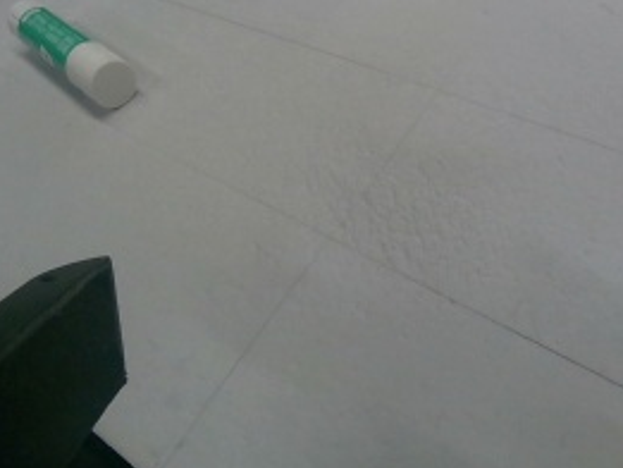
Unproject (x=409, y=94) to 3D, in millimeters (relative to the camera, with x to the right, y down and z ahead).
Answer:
(47, -66, 246)

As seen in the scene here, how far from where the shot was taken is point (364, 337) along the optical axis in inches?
7.40

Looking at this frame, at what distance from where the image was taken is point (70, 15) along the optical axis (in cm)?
33.2

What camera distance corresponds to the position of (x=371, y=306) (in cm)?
19.4

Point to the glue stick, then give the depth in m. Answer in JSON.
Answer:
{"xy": [72, 56], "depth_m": 0.266}

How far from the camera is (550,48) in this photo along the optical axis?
246mm

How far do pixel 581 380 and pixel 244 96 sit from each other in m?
0.20

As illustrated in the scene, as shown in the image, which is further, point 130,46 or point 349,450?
point 130,46

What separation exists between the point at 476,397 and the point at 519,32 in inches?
7.19

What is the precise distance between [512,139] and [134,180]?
0.17 metres

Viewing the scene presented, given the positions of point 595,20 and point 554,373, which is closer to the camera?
point 554,373

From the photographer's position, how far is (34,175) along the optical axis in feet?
0.86

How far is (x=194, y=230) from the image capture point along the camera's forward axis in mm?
227

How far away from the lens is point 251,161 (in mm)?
241

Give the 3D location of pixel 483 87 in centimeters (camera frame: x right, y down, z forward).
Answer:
(8.0, -6.8, 24.0)

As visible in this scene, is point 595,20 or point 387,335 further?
point 595,20

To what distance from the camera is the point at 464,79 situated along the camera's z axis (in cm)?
24.4

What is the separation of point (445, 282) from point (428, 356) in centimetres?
2.9
